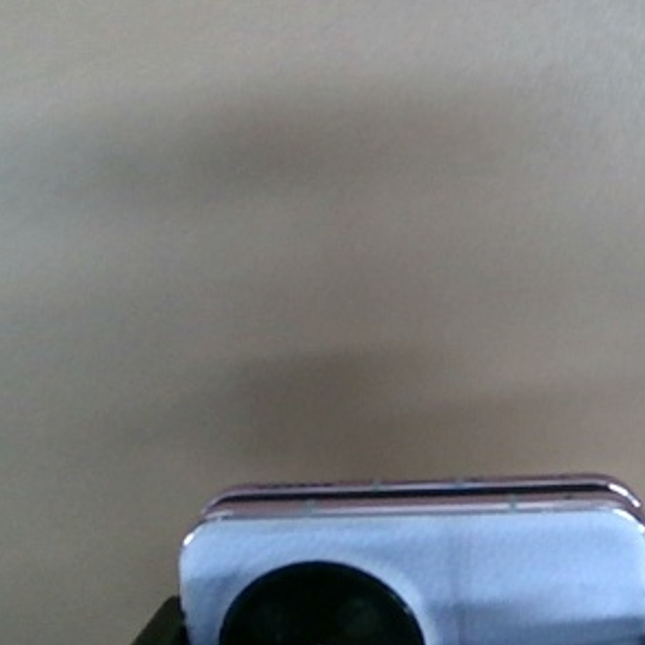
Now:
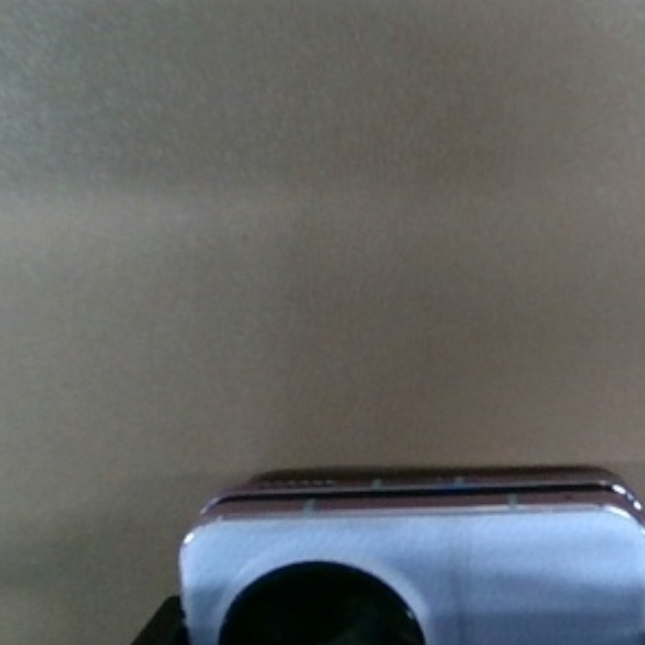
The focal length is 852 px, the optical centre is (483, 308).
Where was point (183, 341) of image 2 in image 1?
[622, 273]
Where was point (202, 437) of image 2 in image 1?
[629, 325]
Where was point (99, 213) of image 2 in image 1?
[582, 209]
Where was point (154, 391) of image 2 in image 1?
[605, 302]
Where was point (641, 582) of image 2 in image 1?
moved
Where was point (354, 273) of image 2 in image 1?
out of view
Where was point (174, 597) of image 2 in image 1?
on the gripper
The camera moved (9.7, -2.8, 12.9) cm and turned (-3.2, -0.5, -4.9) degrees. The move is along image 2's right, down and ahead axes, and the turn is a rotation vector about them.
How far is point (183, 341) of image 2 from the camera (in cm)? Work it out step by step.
Match in image 1: (622, 273)
Lens distortion: small
With the camera's turn undone = (622, 273) rotated by (3.2, 0.5, 4.9) degrees = (635, 238)
Parallax in x = 635 - 183 = 452 px
Pixels from centre = 635 - 483 = 152 px
Depth = (focal length * move right - pixels from centre * move ahead) / parallax = (852 * 9.7 - 152 * 12.9) / 452 = (8264.4 - 1960.8) / 452 = 6303.6 / 452 = 13.9 cm
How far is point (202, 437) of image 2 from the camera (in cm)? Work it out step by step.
Match in image 1: (629, 325)
Lens distortion: small
With the camera's turn undone = (629, 325) rotated by (3.2, 0.5, 4.9) degrees = (637, 290)
Parallax in x = 637 - 202 = 435 px
Pixels from centre = 637 - 483 = 154 px
Depth = (focal length * move right - pixels from centre * move ahead) / parallax = (852 * 9.7 - 154 * 12.9) / 435 = (8264.4 - 1986.6) / 435 = 6277.8 / 435 = 14.4 cm
